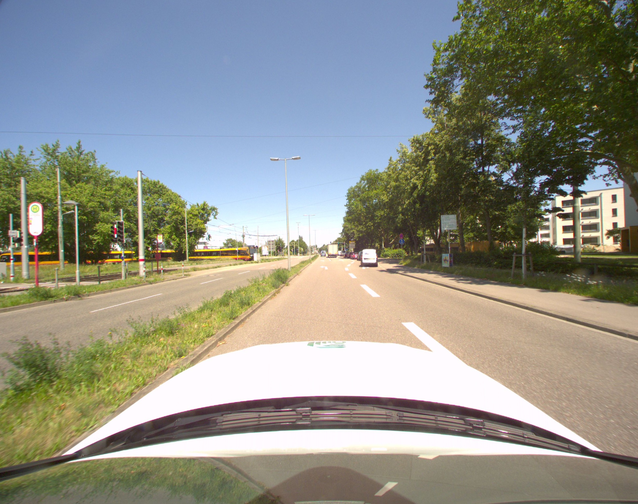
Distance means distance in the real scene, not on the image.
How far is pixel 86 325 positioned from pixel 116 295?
633 cm

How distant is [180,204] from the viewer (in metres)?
56.8

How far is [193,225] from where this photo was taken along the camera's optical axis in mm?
47415

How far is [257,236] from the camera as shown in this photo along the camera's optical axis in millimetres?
74447

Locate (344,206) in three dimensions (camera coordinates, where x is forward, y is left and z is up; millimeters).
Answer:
(51763, -4666, 9494)

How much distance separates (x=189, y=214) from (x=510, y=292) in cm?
5350

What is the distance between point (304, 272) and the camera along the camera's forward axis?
18983 mm

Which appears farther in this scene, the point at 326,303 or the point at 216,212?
the point at 216,212

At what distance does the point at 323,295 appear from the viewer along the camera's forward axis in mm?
8473

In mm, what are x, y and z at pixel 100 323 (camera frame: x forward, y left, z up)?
(5746, 5360, -1737)

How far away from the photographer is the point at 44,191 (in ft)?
109

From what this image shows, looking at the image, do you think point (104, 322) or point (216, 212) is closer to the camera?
point (104, 322)

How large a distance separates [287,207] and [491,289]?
14.0 meters

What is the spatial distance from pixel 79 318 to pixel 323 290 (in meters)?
7.35

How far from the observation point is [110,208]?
42.3 m

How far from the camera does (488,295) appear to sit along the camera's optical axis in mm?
7726

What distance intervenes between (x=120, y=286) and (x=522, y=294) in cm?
1756

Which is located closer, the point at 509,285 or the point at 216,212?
the point at 509,285

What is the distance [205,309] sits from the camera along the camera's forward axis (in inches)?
229

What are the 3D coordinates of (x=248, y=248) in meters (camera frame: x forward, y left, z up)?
(52.68, 16.51, 0.40)

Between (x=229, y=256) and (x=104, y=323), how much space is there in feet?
211

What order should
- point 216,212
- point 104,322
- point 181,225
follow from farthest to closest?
point 216,212, point 181,225, point 104,322

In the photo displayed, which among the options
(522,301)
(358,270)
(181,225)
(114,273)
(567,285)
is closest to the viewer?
(522,301)
